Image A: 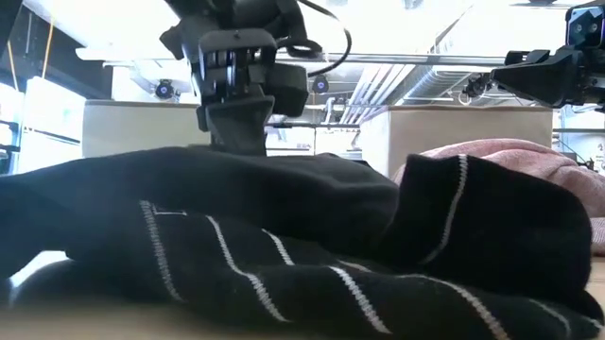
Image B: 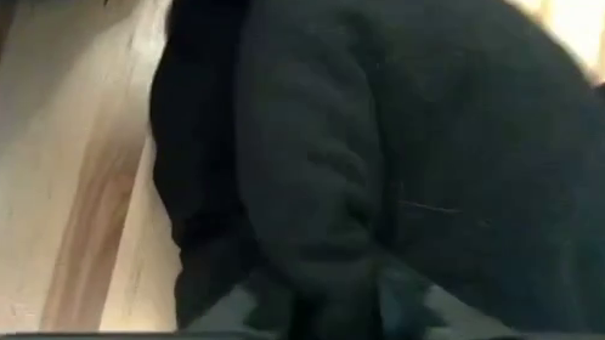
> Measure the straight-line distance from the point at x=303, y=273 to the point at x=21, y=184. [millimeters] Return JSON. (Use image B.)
{"result_mm": 94}
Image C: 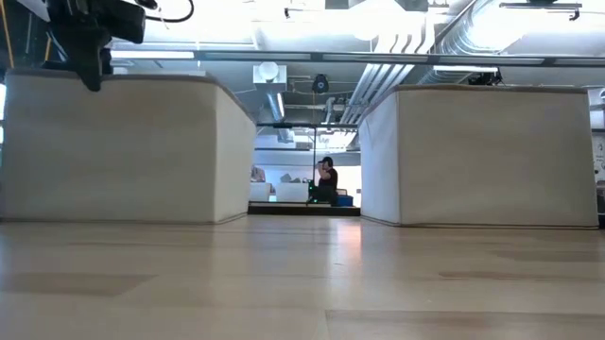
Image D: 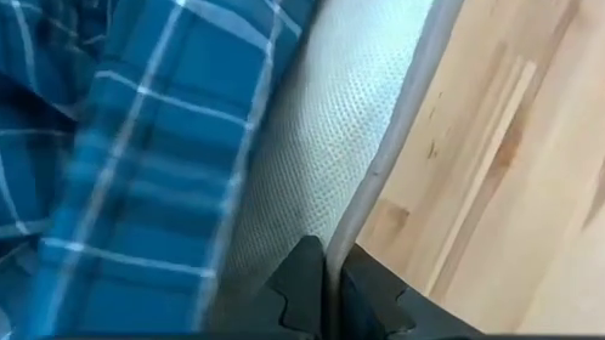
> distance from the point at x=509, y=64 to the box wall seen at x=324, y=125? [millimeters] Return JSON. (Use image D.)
{"result_mm": 259}
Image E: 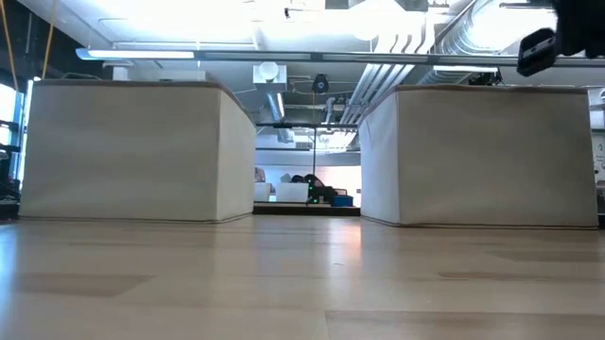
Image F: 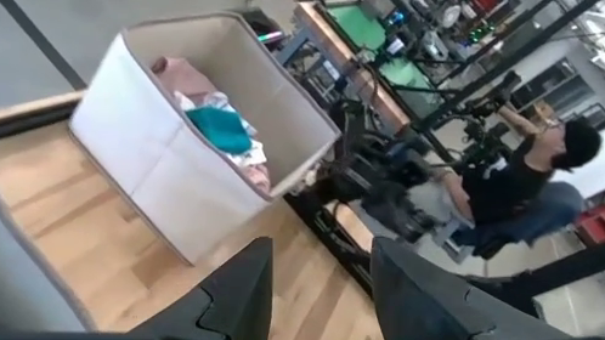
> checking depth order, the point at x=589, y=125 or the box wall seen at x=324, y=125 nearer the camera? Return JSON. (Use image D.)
{"result": "box wall seen at x=324, y=125"}
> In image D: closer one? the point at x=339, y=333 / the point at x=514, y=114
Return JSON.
{"result": "point at x=339, y=333"}
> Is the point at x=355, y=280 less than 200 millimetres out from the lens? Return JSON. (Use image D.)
{"result": true}
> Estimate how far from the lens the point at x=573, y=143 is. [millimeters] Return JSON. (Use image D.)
{"result_mm": 328}
